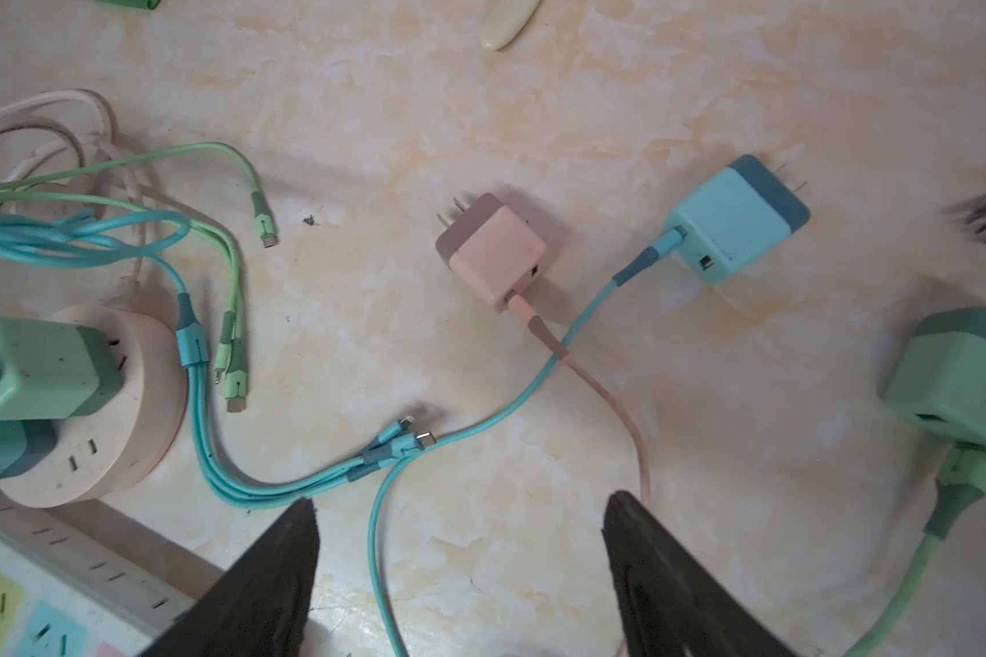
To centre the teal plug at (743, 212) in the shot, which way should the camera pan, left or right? right
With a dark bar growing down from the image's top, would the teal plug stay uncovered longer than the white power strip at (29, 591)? no
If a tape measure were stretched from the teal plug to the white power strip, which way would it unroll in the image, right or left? left
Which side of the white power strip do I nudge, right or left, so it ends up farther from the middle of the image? right
